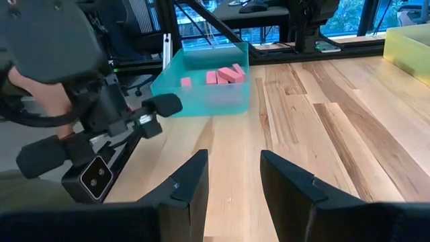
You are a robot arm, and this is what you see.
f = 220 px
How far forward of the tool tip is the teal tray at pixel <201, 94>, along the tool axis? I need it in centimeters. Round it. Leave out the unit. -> 29
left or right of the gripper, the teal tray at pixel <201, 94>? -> left
